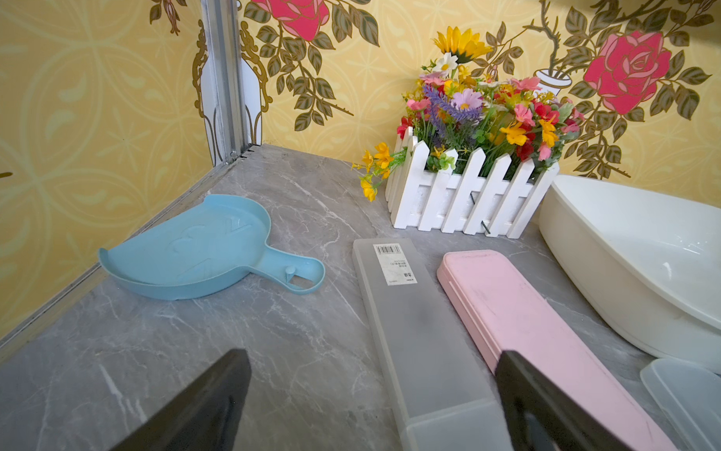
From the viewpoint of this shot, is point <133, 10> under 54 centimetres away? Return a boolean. True
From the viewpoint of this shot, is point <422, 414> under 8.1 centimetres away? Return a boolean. False
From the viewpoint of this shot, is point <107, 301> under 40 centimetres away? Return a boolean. True
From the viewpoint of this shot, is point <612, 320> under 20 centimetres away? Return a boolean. False
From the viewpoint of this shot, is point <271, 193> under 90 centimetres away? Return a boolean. True
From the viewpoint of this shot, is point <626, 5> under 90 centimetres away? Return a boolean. True
